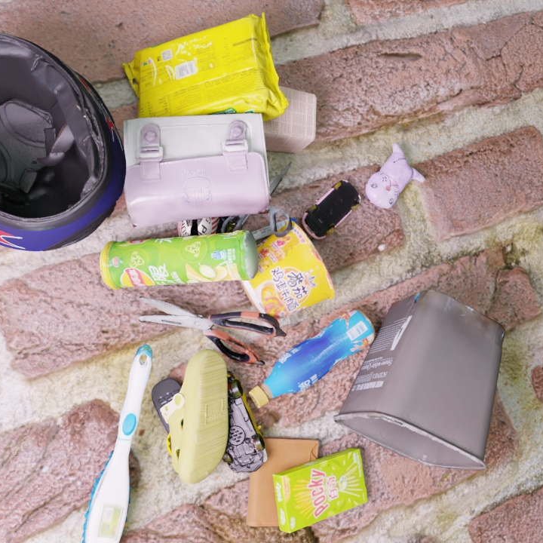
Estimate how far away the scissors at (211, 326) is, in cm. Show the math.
Edges: (138, 317), (283, 336)
Physical size across the view ≈ 21.7 cm
Size in pixels = √((283 − 138)² + (336 − 317)²) = 146 px
Focal length ≈ 690 px
Distance = focal length × physical size ÷ size in pixels = 690 × 21.7 ÷ 146 = 102.6 cm
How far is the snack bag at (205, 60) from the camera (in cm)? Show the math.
Edges: (122, 66), (274, 66)
Physical size across the view ≈ 22.6 cm
Size in pixels = 274 − 122 = 152 px
Distance = focal length × physical size ÷ size in pixels = 690 × 22.6 ÷ 152 = 102.6 cm
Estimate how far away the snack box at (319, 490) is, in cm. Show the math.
Edges: (276, 505), (364, 474)
Physical size across the view ≈ 14.1 cm
Size in pixels = √((364 − 276)² + (505 − 474)²) = 93 px
Distance = focal length × physical size ÷ size in pixels = 690 × 14.1 ÷ 93 = 104.6 cm
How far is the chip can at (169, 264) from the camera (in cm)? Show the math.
Edges: (99, 266), (258, 255)
Physical size across the view ≈ 22.7 cm
Size in pixels = √((258 − 99)² + (266 − 255)²) = 159 px
Distance = focal length × physical size ÷ size in pixels = 690 × 22.7 ÷ 159 = 98.5 cm
